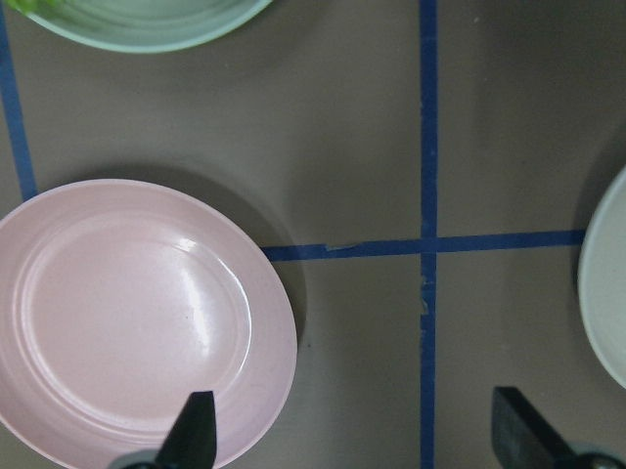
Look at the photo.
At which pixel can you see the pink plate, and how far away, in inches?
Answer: (x=137, y=322), 11 inches
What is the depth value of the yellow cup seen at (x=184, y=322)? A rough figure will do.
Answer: Not in frame
